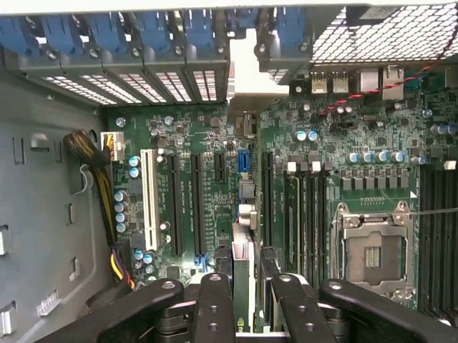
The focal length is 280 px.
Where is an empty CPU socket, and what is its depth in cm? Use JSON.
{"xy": [372, 250], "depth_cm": 25.5}
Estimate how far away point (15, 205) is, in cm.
14.2
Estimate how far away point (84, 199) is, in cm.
21.2
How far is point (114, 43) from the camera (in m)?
0.126
